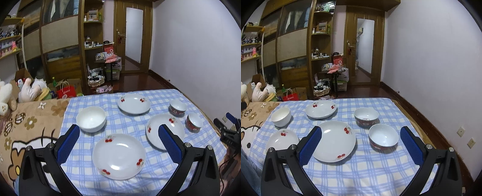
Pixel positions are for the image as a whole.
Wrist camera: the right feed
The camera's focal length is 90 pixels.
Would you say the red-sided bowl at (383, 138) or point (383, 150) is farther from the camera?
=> red-sided bowl at (383, 138)
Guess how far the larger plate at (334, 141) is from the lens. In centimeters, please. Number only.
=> 32.1
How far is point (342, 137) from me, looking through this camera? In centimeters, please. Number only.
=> 33.9
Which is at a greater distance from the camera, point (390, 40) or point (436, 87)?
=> point (390, 40)
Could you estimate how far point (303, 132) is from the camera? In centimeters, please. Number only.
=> 34.0
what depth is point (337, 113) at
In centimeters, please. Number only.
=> 48.7
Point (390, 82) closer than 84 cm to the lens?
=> No.
